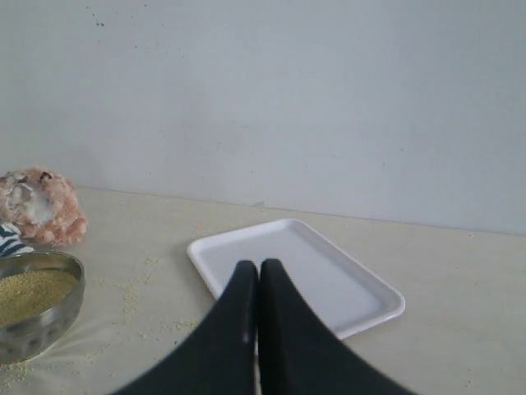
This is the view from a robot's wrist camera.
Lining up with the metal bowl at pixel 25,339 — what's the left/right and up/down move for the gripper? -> 20.9 centimeters to the left, 19.0 centimeters down
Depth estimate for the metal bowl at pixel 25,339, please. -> 36.7 centimeters
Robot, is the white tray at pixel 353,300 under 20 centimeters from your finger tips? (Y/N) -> N
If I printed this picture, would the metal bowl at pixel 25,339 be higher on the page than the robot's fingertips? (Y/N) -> N
